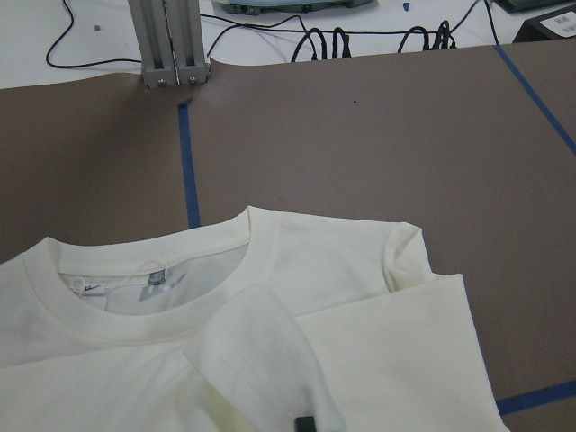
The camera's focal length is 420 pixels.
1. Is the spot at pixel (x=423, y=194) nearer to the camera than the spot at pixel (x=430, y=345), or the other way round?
spot at pixel (x=430, y=345)
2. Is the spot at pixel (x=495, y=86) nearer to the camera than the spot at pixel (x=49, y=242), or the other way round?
spot at pixel (x=49, y=242)
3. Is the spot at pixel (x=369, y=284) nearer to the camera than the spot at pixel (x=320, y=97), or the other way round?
spot at pixel (x=369, y=284)
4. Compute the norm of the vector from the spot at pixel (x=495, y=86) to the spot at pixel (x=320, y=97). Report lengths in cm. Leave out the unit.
21.0
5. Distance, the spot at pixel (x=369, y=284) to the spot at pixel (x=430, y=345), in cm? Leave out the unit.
6.4
